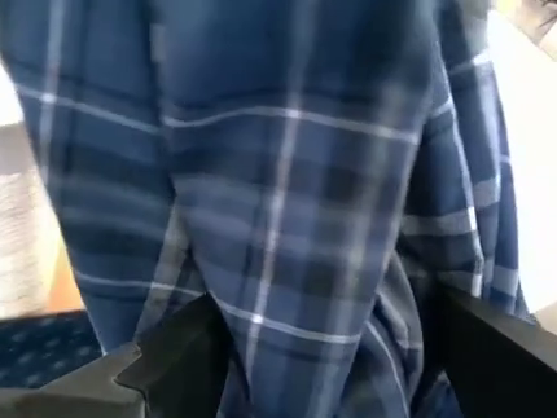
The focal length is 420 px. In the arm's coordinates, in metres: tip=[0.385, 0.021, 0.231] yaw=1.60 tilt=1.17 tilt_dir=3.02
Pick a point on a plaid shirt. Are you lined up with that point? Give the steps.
Plaid shirt: at (301, 260)
Spot straight below the gripper: (333, 307)
Offset right in the picture ≈ -0.018 m
Offset up in the picture ≈ -0.010 m (measured in the arm's xy plane; from this camera angle, the point appears above the landing spot)
Picture right, in the arm's axes = (cos(yaw), sin(yaw)) = (cos(1.60), sin(1.60)) = (-0.029, 1.000)
Picture up, in the arm's axes = (-sin(yaw), cos(yaw)) = (-1.000, -0.029)
Move = offset right × picture right + offset up × picture up = -0.018 × (-0.029, 1.000) + (-0.010) × (-1.000, -0.029) = (0.011, -0.018) m
Goal = tip + move = (0.385, 0.021) + (0.011, -0.018) = (0.396, 0.003) m
Length of the move = √(0.011² + (-0.018)²) = 0.021 m
Lined up (within 0.02 m)? 0.021 ≥ 0.02, so no
